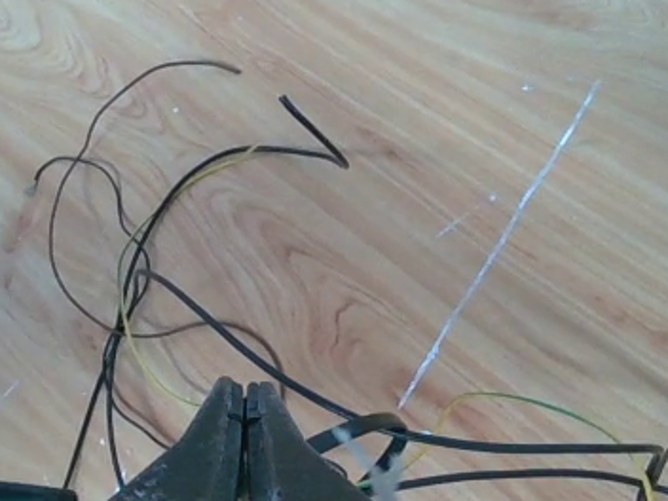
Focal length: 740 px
| the surface at <312, 93> camera depth (inches) | 15 |
| the surface at <558, 399>-the surface at <154, 264> closer to camera | surface at <558, 399> |
| the surface at <463, 302> depth from viewpoint (inches) | 13 |
